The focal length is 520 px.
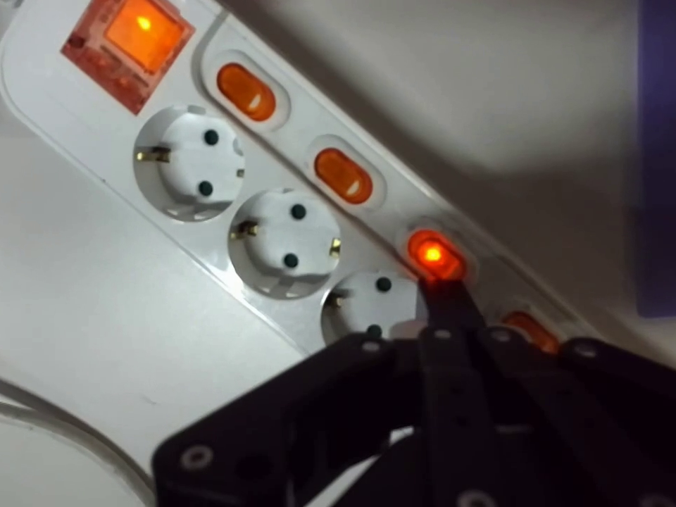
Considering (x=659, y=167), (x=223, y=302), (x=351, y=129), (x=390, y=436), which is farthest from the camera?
(x=223, y=302)

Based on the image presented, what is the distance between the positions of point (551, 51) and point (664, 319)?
0.115m

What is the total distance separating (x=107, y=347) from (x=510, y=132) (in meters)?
0.199

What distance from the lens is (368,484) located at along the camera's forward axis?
8.3cm

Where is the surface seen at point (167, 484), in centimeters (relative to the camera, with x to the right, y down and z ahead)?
(-2.6, 3.5, 7.9)

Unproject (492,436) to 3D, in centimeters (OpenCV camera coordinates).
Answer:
(2.6, 3.0, 8.5)

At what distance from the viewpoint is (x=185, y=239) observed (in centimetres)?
18.3

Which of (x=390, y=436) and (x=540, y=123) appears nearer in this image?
(x=390, y=436)

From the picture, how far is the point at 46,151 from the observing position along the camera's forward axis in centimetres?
22.4

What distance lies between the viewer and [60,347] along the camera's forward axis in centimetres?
24.3

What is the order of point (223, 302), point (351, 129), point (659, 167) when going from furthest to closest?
point (223, 302)
point (659, 167)
point (351, 129)

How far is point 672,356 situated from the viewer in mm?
208

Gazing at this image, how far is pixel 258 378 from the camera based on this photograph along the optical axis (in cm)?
23.4

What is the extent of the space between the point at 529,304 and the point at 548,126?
0.072 m

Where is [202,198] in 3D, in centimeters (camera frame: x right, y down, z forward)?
(-5.0, -2.0, 19.3)

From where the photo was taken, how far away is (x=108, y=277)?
0.763ft

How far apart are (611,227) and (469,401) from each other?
14.0 centimetres

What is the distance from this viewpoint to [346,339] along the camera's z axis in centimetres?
12.3

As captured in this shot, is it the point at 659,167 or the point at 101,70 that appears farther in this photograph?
the point at 659,167

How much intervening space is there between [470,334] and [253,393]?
5.8 centimetres

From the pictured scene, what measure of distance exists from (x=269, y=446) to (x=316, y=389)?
0.057 feet

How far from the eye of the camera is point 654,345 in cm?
20.7
